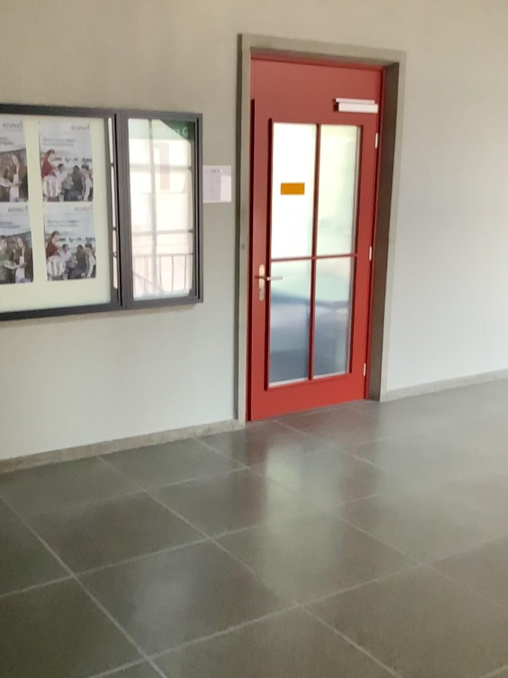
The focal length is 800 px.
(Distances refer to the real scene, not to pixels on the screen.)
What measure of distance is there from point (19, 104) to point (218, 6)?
1363 mm

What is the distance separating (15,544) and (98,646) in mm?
942

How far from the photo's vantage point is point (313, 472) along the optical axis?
4481 millimetres

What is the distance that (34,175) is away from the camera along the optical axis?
433 centimetres

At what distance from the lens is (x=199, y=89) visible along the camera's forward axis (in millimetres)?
4833

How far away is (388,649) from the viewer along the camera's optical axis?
2.80 meters

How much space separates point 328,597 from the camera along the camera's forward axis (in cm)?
314

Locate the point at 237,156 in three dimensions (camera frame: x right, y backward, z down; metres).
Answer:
(-0.10, -5.05, -1.14)

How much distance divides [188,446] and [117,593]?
182 centimetres

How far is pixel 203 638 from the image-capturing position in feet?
9.26

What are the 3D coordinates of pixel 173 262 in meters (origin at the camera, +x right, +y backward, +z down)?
(-0.49, -4.92, -0.47)

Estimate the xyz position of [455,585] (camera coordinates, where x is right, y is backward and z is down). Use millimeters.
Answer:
(820, -3246, 1003)

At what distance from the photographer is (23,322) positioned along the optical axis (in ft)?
14.5

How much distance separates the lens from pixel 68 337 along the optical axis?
4615 millimetres

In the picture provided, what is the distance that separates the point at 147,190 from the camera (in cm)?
472

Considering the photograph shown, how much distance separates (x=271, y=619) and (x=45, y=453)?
212 cm
